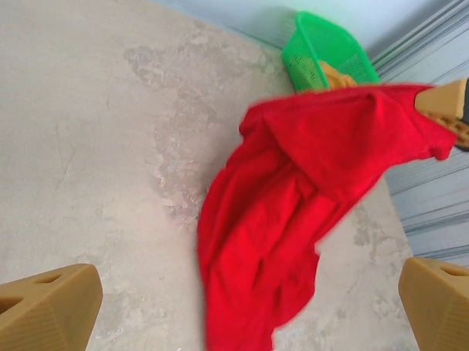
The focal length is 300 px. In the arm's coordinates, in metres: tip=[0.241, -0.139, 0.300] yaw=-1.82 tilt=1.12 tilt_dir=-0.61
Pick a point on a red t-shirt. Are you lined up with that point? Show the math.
Red t-shirt: at (286, 212)
Spot straight below the gripper: (74, 322)
Gap right in the picture ≈ 0.159 m
Gap up in the picture ≈ 0.108 m
Picture right, in the arm's axes = (cos(yaw), sin(yaw)) = (cos(-1.82), sin(-1.82)) = (-0.247, -0.969)
Picture up, in the arm's axes = (-sin(yaw), cos(yaw)) = (0.969, -0.247)
Move = gap right × picture right + gap up × picture up = 0.159 × (-0.247, -0.969) + 0.108 × (0.969, -0.247) = (0.065, -0.181) m
Target = tip + move = (0.241, -0.139) + (0.065, -0.181) = (0.306, -0.320) m
Distance to move = √(0.065² + (-0.181)²) = 0.192 m
Lined up (within 0.02 m)? 0.192 ≥ 0.02, so no
